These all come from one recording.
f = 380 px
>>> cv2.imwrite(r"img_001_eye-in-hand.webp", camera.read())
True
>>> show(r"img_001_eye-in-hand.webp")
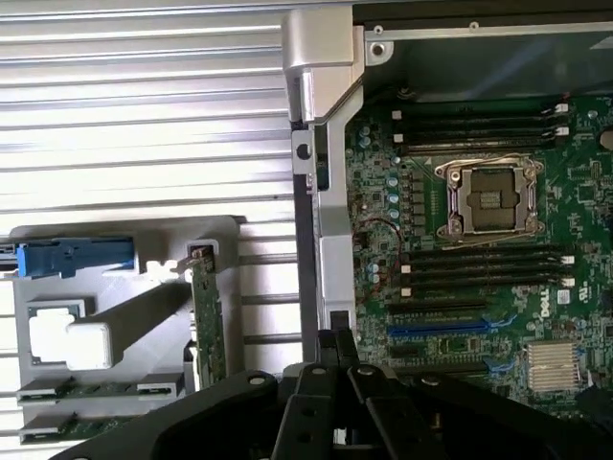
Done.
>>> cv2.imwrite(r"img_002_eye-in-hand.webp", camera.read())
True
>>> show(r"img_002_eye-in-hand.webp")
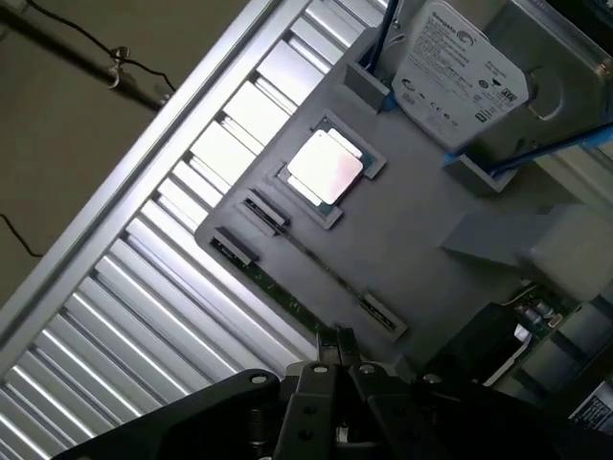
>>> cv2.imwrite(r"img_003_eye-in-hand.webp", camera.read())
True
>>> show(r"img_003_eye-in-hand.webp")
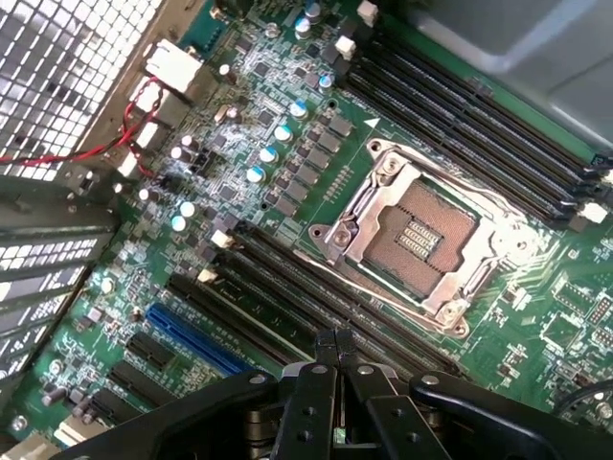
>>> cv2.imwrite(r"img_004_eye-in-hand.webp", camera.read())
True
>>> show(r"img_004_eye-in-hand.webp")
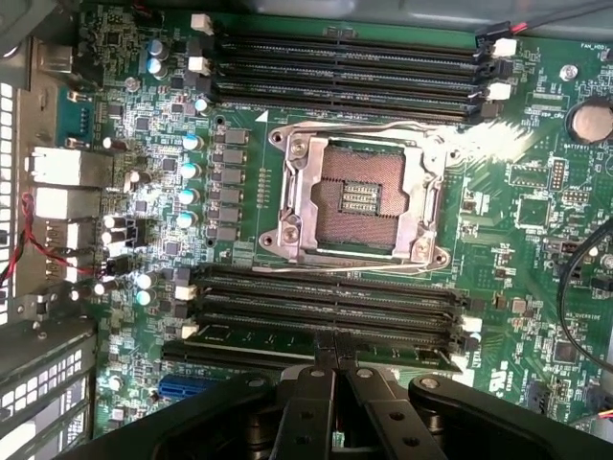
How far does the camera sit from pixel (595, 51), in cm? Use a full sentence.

From the viewpoint of this photo, pixel (595, 51) is 18.8 centimeters away.

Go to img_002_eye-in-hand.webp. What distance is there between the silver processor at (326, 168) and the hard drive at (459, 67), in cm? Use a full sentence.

A string stretched from the silver processor at (326, 168) to the hard drive at (459, 67) would measure 10.8 centimeters.

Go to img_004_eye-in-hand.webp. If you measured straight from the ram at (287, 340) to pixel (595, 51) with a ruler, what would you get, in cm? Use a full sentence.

The ram at (287, 340) and pixel (595, 51) are 21.4 centimeters apart.

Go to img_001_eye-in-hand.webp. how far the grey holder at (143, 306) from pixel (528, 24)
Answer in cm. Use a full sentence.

Between the grey holder at (143, 306) and pixel (528, 24), the distance is 31.0 centimeters.

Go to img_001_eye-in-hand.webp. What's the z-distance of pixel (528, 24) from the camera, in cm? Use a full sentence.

Seen from the camera, pixel (528, 24) lies at a depth of 19.6 centimeters.

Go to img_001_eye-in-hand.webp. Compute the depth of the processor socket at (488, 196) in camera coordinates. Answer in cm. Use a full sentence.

Relative to the camera, the processor socket at (488, 196) sits at a depth of 34.5 centimeters.

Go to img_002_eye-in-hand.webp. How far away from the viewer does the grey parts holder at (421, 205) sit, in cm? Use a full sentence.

The estimated depth of the grey parts holder at (421, 205) from the camera is 27.2 centimeters.

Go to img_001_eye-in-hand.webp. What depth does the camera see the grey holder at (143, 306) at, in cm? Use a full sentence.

The camera's distance to the grey holder at (143, 306) comes out to 29.3 centimeters.

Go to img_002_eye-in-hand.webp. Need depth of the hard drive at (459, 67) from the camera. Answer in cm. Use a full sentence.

The hard drive at (459, 67) is at a depth of 17.8 centimeters.

